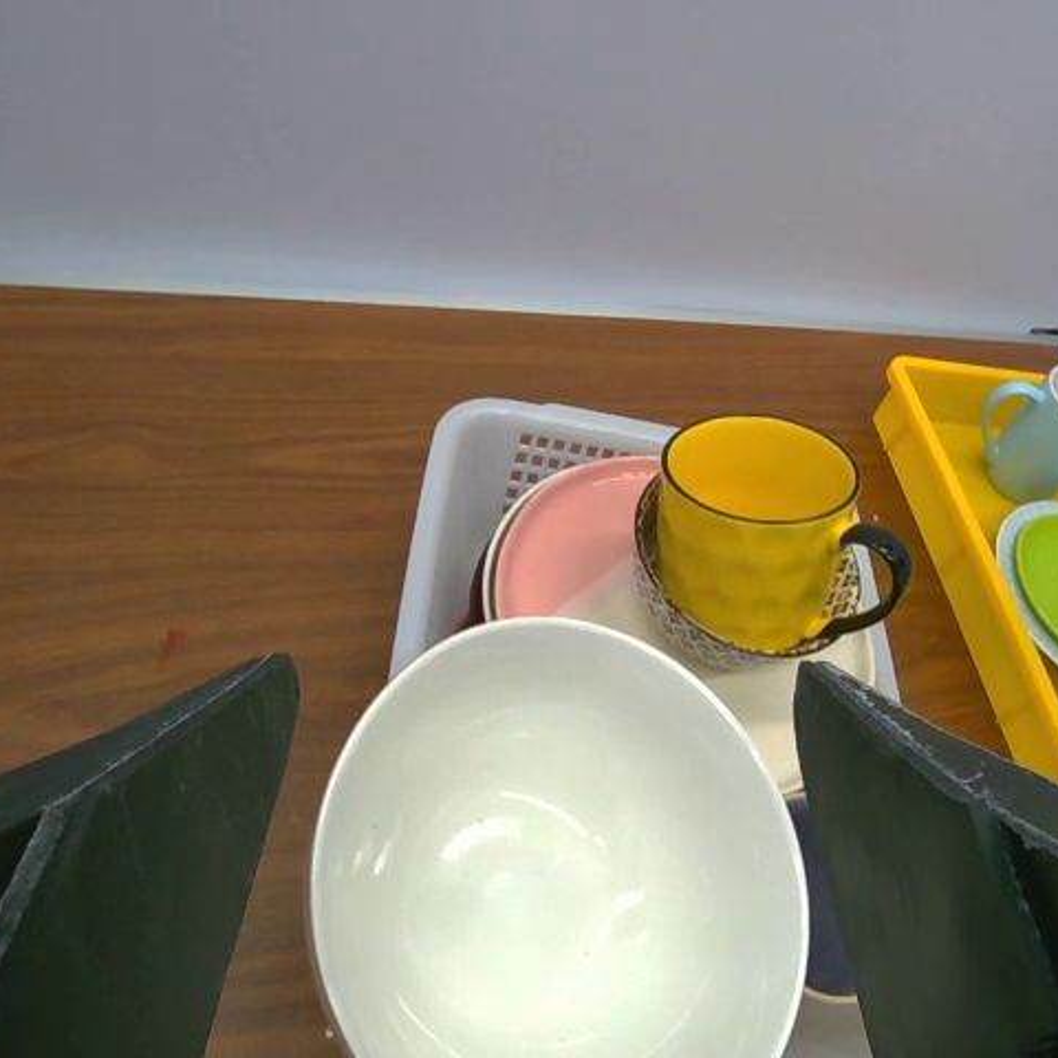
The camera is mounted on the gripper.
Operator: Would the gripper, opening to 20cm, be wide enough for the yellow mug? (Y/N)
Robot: Y
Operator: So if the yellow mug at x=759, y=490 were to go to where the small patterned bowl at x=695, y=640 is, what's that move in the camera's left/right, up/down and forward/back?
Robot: left 3.1cm / down 6.8cm / back 1.3cm
